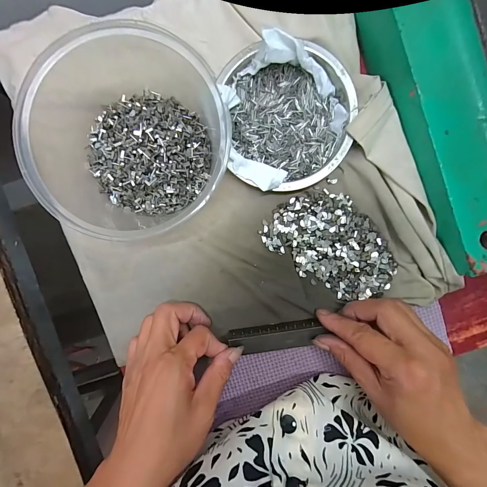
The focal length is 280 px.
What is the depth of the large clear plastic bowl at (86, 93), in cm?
21.9
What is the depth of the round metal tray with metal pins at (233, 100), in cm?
23.5
